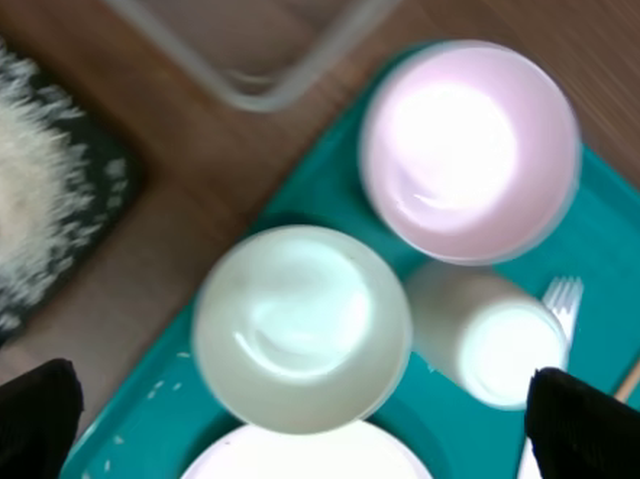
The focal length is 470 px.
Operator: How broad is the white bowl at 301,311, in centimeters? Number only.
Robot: 12.0
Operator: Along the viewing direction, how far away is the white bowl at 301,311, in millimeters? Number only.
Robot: 298
